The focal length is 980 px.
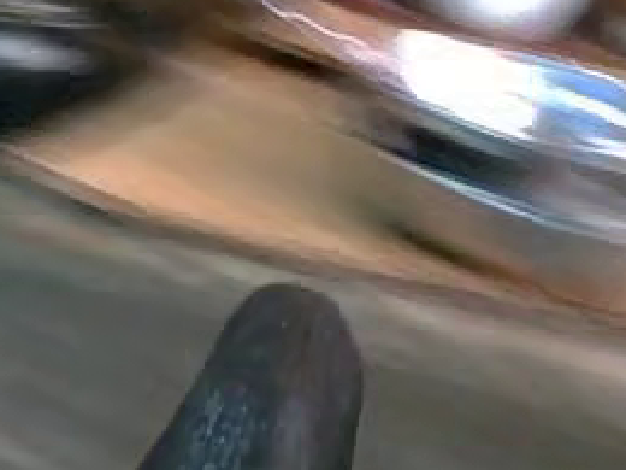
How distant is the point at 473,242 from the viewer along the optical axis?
259 millimetres

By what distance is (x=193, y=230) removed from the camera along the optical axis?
0.26 m

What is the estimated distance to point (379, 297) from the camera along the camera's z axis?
0.809ft

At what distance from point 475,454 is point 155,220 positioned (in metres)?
0.10

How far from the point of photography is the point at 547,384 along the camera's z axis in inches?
9.07

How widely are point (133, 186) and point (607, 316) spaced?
0.440 ft

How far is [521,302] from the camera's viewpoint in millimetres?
242

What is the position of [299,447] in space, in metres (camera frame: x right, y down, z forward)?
(-0.001, 0.015, 0.071)

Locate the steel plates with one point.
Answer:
[567, 157]

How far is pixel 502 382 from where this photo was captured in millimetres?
234

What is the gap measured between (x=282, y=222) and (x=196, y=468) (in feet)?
0.67

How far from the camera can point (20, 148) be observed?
298 mm

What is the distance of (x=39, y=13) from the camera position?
424 millimetres

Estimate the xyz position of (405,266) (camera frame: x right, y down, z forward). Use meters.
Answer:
(0.024, 0.008, 0.253)
